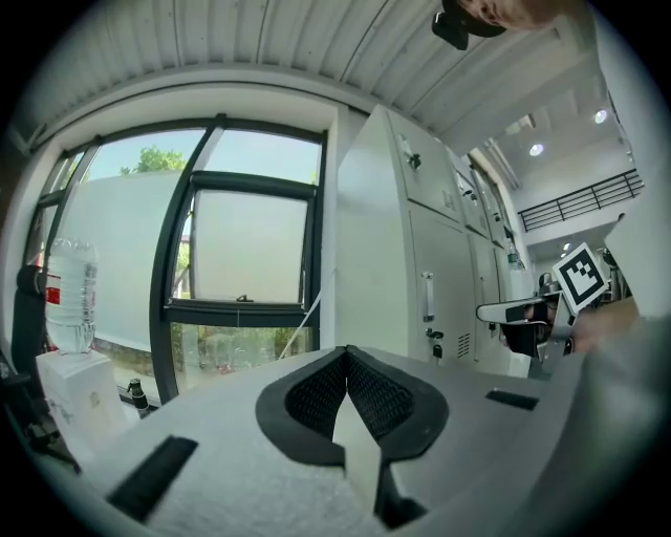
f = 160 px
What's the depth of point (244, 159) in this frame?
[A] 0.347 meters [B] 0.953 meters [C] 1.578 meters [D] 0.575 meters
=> B
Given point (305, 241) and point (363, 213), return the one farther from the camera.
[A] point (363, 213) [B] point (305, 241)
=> B
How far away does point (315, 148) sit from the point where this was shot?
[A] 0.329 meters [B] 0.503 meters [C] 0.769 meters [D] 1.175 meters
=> D
